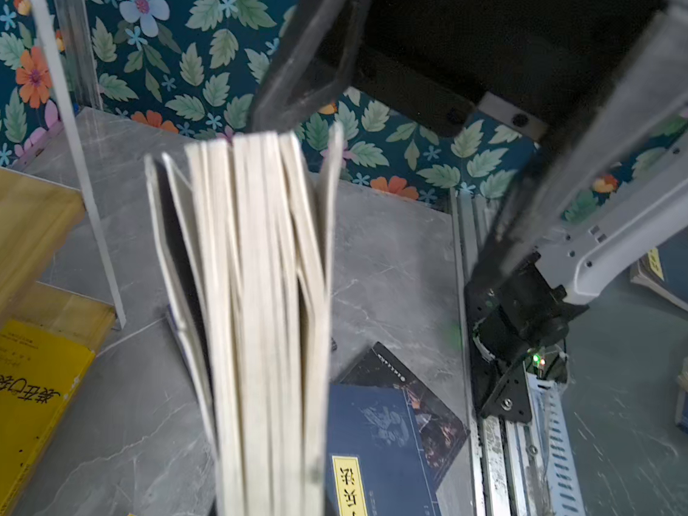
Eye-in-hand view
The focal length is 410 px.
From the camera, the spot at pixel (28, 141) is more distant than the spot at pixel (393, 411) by 5in.
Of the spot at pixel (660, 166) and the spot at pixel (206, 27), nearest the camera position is the spot at pixel (660, 166).
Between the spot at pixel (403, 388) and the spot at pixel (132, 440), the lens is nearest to the spot at pixel (132, 440).
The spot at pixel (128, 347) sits 18in from the camera.
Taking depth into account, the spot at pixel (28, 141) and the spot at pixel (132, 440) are 21in apart.
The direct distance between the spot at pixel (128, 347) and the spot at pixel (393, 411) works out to 13in.
